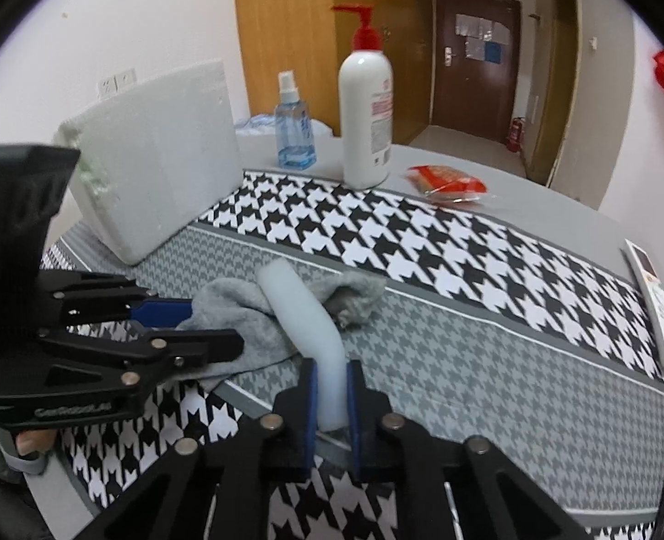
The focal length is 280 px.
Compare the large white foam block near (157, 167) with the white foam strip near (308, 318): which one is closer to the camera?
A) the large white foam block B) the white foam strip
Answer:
B
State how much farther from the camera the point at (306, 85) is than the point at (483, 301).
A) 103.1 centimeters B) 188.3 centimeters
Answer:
A
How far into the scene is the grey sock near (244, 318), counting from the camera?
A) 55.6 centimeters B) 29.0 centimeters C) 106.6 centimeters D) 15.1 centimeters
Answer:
D
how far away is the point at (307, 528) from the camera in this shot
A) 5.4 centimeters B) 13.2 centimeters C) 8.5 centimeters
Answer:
C
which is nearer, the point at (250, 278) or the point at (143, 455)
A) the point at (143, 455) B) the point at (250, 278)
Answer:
A
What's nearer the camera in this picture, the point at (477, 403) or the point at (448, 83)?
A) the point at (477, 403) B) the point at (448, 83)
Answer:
A
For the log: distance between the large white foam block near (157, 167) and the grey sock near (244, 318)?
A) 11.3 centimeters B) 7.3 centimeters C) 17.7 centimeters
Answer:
C
